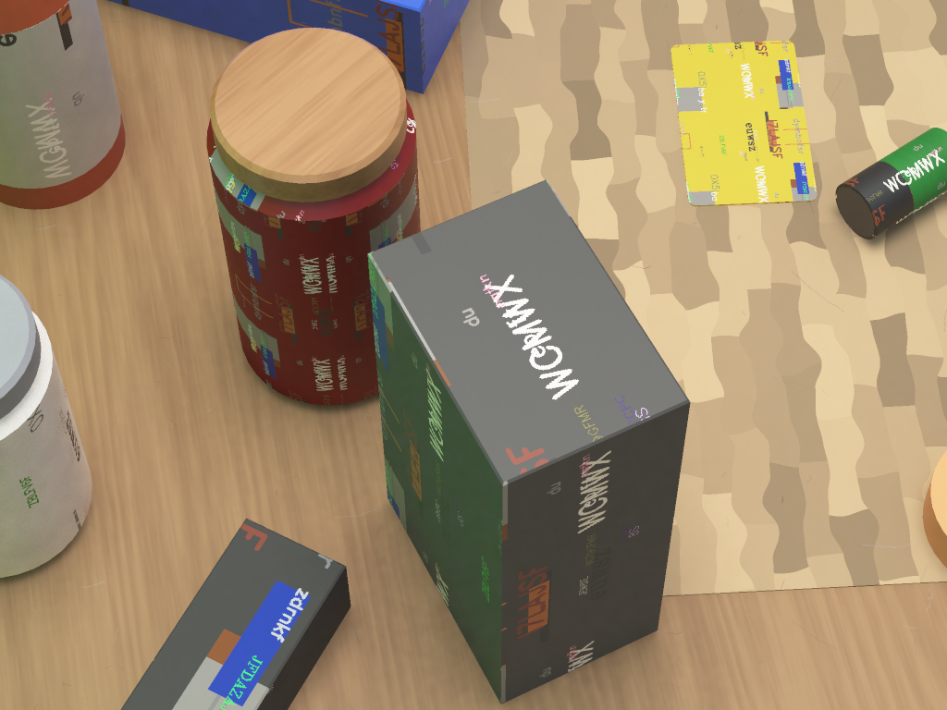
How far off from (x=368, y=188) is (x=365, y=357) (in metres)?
0.100

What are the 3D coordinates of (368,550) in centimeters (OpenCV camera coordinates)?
(-4.0, 7.5, 88.0)

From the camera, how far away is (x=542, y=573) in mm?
768

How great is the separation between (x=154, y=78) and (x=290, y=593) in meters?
0.277

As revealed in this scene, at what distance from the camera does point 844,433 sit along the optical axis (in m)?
0.904

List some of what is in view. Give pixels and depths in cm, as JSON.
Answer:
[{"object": "card", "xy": [743, 124], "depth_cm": 98.3}, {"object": "jar", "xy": [311, 202], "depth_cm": 79.8}]

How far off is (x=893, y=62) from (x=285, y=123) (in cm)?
32.5

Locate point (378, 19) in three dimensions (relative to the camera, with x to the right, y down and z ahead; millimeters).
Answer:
(-40, -140, 961)

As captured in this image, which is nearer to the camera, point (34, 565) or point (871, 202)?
point (34, 565)

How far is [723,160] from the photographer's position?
973mm

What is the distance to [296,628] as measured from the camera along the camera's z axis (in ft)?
2.702

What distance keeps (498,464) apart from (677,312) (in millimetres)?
247

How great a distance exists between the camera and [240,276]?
0.854m

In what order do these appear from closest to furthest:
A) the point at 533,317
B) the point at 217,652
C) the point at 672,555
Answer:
the point at 533,317 → the point at 217,652 → the point at 672,555

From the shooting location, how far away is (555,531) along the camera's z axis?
2.447 feet

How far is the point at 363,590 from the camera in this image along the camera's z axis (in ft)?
2.857

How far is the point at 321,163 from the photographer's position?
0.787 metres

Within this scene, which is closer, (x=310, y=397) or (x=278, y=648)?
(x=278, y=648)
